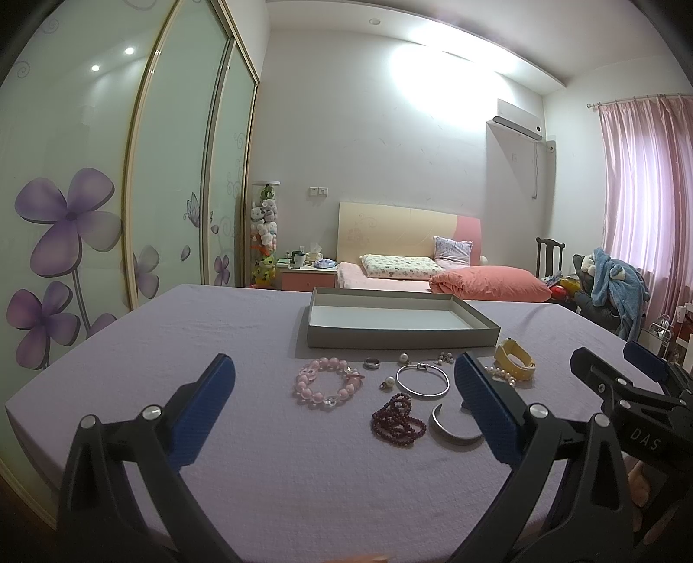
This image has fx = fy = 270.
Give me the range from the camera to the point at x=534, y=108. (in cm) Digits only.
227
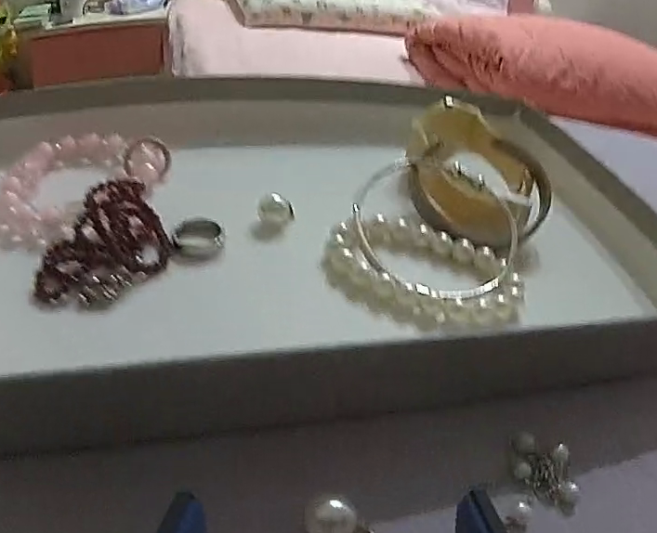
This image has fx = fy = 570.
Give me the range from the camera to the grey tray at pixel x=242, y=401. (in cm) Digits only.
15
